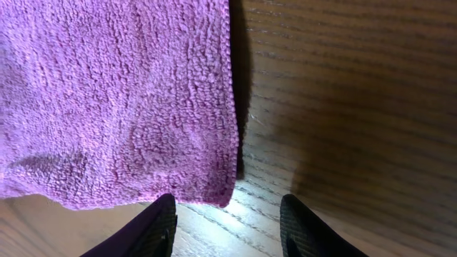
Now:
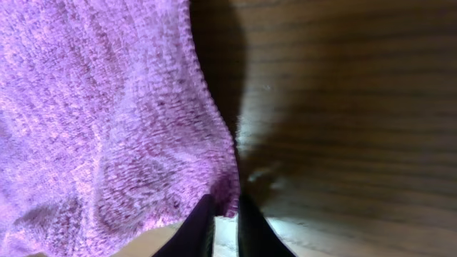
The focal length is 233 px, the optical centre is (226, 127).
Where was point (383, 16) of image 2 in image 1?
[355, 74]
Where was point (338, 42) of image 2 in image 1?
[319, 84]
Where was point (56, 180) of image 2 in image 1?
[59, 134]
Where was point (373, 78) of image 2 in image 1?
[338, 118]
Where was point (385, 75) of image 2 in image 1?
[348, 117]
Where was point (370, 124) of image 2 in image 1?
[329, 152]
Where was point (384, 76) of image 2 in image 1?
[346, 118]
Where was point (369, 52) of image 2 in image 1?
[340, 97]
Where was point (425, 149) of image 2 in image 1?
[364, 180]
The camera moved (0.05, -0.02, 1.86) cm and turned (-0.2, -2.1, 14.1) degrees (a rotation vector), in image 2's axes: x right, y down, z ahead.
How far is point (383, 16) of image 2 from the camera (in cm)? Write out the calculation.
In image 1: (355, 74)
Lens distortion: small
Corrected for the turn = (355, 74) rotated by (0.2, 2.1, -14.1) degrees = (349, 41)
Parallax in x = 349 - 383 = -34 px
Pixels from centre = 349 - 226 = 123 px
Depth = (focal length * move right - pixels from centre * move ahead) / parallax = (233 * 0.05 - 123 * 1.86) / (-34) = (11.65 - 228.78) / (-34) = -217.13 / (-34) = 6.4 cm
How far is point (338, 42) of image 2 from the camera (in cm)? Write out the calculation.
In image 1: (319, 84)
Lens distortion: small
Corrected for the turn = (319, 84) rotated by (0.2, 2.1, -14.1) degrees = (315, 60)
Parallax in x = 315 - 338 = -23 px
Pixels from centre = 315 - 226 = 89 px
Depth = (focal length * move right - pixels from centre * move ahead) / parallax = (233 * 0.05 - 89 * 1.86) / (-23) = (11.65 - 165.54) / (-23) = -153.89 / (-23) = 6.7 cm
